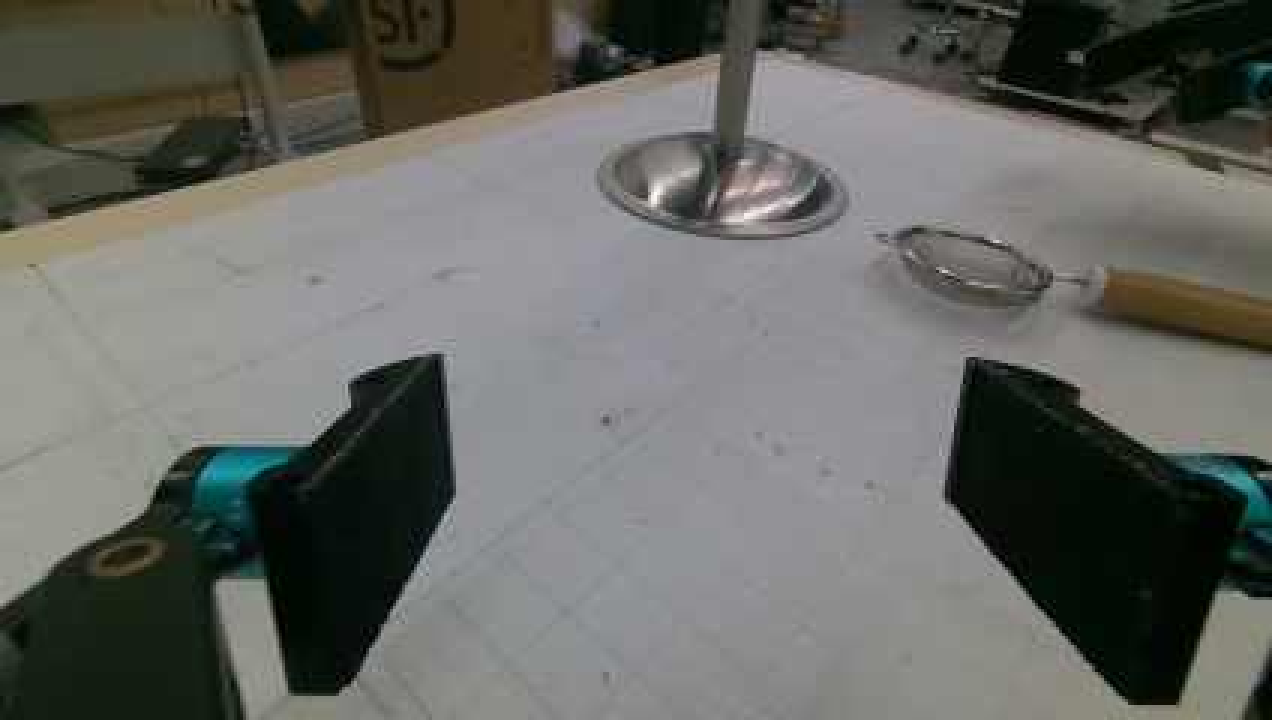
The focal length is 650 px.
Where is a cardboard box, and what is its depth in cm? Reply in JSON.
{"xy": [451, 55], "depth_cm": 171.5}
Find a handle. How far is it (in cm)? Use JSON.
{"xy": [1159, 301], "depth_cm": 28.5}
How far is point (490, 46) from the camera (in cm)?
175.4
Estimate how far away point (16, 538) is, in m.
0.176
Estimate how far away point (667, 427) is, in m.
0.226
